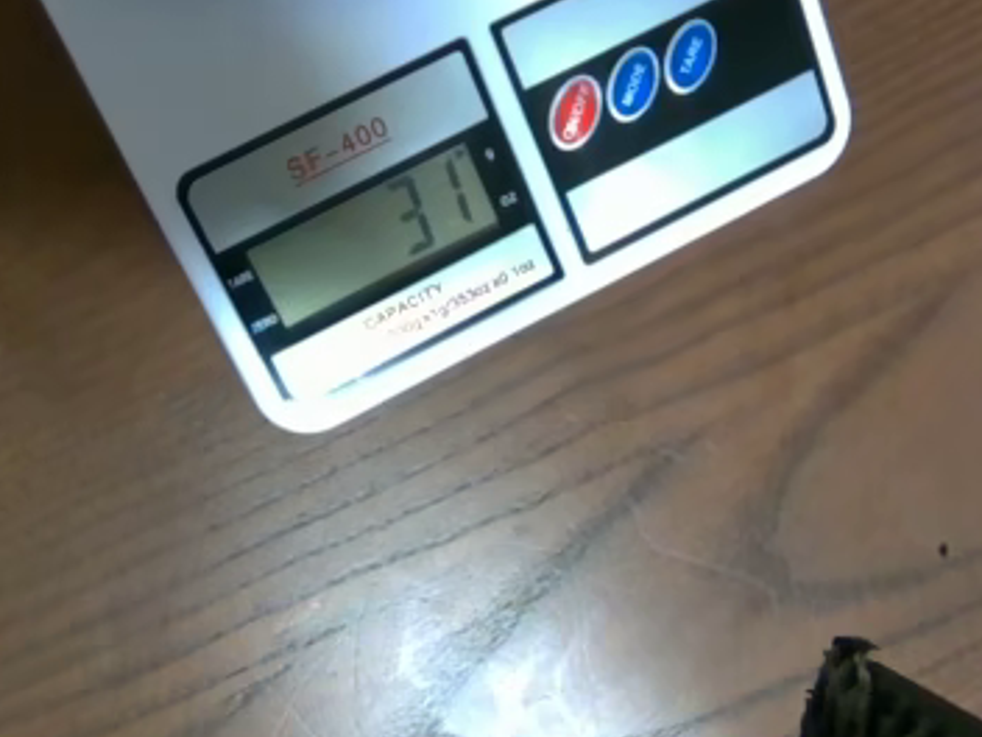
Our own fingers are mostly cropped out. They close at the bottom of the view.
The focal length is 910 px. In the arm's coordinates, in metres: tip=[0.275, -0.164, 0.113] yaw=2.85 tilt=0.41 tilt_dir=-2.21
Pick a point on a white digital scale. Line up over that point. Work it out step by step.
White digital scale: pixel (442, 127)
Going straight down, the gripper lands at: (311, 496)
Gap right in the picture ≈ 0.024 m
Gap up in the picture ≈ 0.082 m
Picture right, in the arm's axes = (cos(yaw), sin(yaw)) = (cos(2.85), sin(2.85)) = (-0.958, 0.287)
Picture up, in the arm's axes = (-sin(yaw), cos(yaw)) = (-0.287, -0.958)
Move = gap right * picture right + gap up * picture up = 0.024 * (-0.958, 0.287) + 0.082 * (-0.287, -0.958) = (-0.047, -0.072) m
New position = tip + move = (0.275, -0.164) + (-0.047, -0.072) = (0.228, -0.236) m
Length of the move = sqrt((-0.047)^2 + (-0.072)^2) = 0.086 m
Lined up already (within 0.02 m)? 0.086 >= 0.02, so no
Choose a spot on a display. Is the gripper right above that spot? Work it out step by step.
Display: pixel (422, 210)
Going straight down, the gripper lands at: (311, 496)
Gap right in the picture ≈ 0.021 m
Gap up in the picture ≈ 0.065 m
Picture right, in the arm's axes = (cos(yaw), sin(yaw)) = (cos(2.85), sin(2.85)) = (-0.958, 0.287)
Picture up, in the arm's axes = (-sin(yaw), cos(yaw)) = (-0.287, -0.958)
Move = gap right * picture right + gap up * picture up = 0.021 * (-0.958, 0.287) + 0.065 * (-0.287, -0.958) = (-0.039, -0.056) m
New position = tip + move = (0.275, -0.164) + (-0.039, -0.056) = (0.236, -0.220) m
Length of the move = sqrt((-0.039)^2 + (-0.056)^2) = 0.068 m
Lined up (within 0.02 m)? 0.068 >= 0.02, so no
